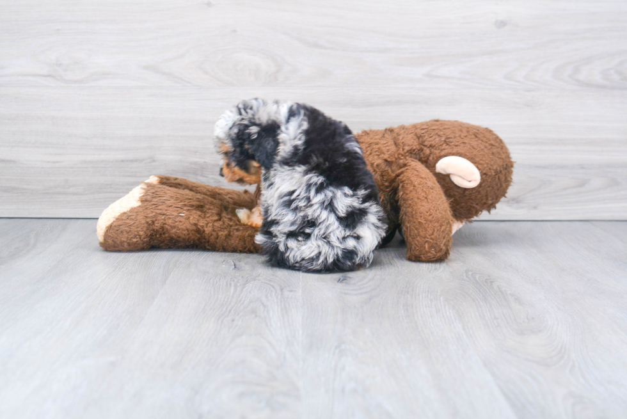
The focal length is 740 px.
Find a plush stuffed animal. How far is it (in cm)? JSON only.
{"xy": [398, 164], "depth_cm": 105.8}
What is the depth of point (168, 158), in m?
1.25
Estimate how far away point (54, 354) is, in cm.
78.4
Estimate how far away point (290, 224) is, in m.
0.97
